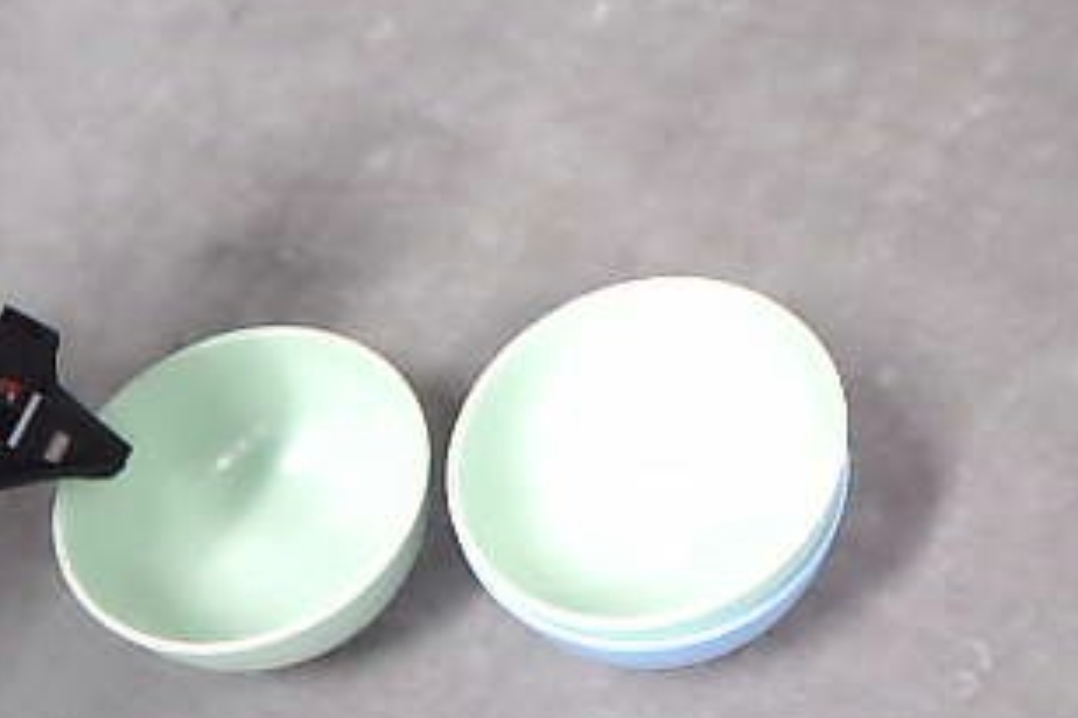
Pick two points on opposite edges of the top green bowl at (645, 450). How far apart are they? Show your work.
Actual span ≈ 13.2 cm
Opposite edges: (449, 457), (845, 457)
Apparent span = 845 − 449 = 396 px
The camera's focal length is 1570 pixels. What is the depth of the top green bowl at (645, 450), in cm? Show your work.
Depth = focal length × actual span / apparent span = 1570 × 13.2 / 396 = 52.3 cm
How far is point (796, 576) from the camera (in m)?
0.502
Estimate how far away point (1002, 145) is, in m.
0.638
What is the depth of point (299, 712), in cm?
56.2
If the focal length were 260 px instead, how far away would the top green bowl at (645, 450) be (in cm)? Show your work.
Depth = focal length × actual span / apparent span = 260 × 13.2 / 396 = 8.7 cm
